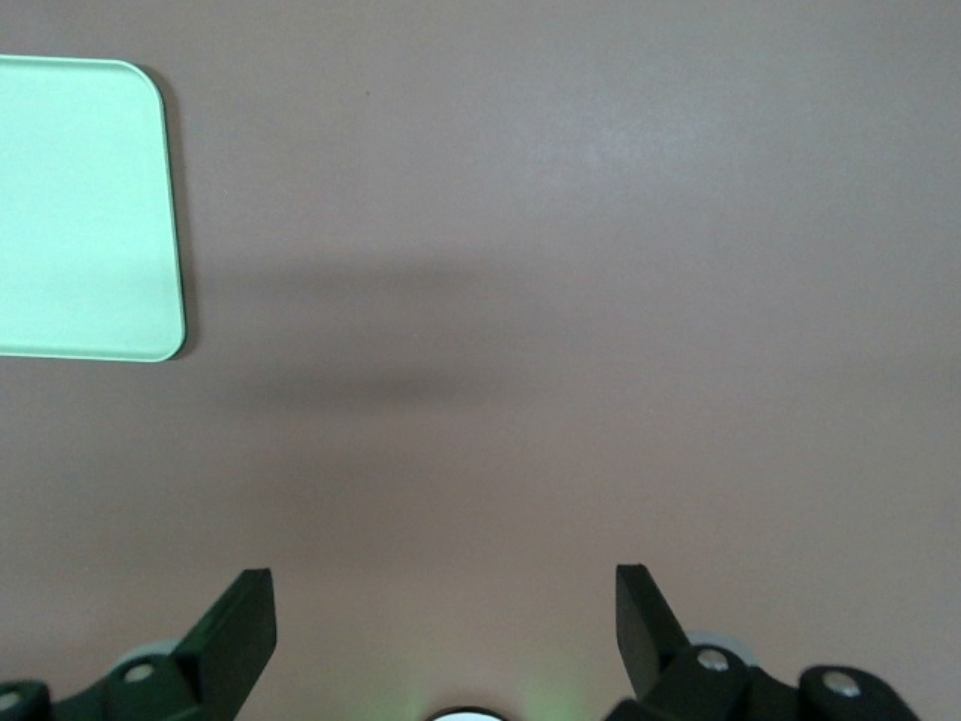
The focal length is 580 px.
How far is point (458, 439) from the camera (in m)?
0.583
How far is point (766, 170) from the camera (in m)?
0.498
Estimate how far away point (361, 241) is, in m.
0.532
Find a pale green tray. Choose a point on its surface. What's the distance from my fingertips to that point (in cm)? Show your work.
Where the fingertips would meet: pixel (446, 574), depth ≈ 16.4 cm
Pale green tray: pixel (87, 232), depth ≈ 54.0 cm
Forward = object depth - fingertip depth = 54.0 - 16.4 = 37.6 cm
Right of the fingertips ≈ -36.1 cm
Down from the fingertips ≈ -18.2 cm
Straight-line distance = sqrt(forward^2 + right^2 + down^2) = sqrt(37.6^2 + (-36.1)^2 + (-18.2)^2) = 55.2 cm
